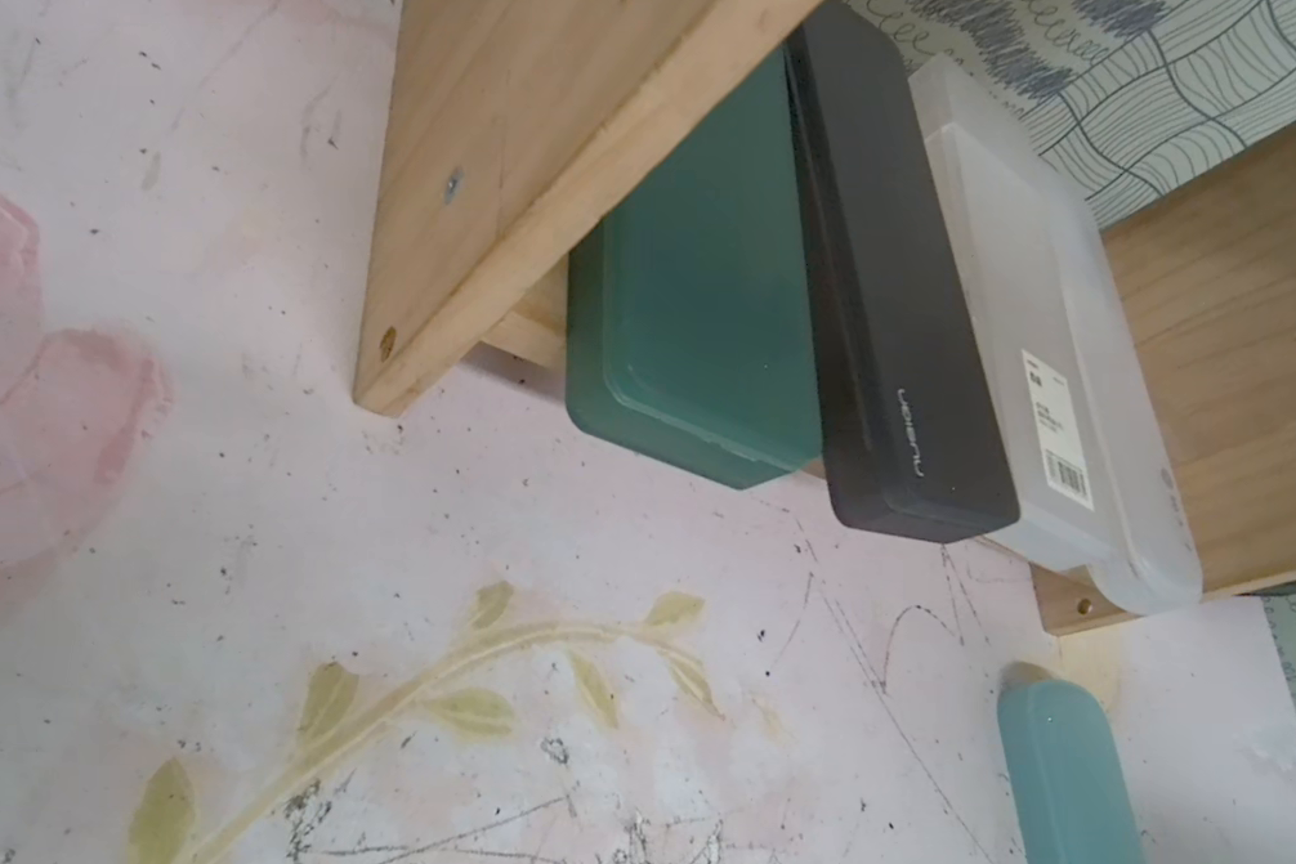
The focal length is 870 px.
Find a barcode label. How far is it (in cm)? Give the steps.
Location: (1048, 392)
Edge pixels: (1044, 363), (1071, 498)
Size in the image = sqrt((1071 - 1044)^2 + (498 - 363)^2) = 138 px
Physical size: about 5.3 cm
Depth = focal length * physical size / size in the image = 870 * 5.3 / 138 = 33.4 cm
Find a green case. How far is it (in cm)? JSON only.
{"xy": [687, 327], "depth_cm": 21.7}
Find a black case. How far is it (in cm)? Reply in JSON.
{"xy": [911, 429], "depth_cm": 26.5}
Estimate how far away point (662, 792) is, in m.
0.278
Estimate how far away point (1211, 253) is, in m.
0.439
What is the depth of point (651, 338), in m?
0.208
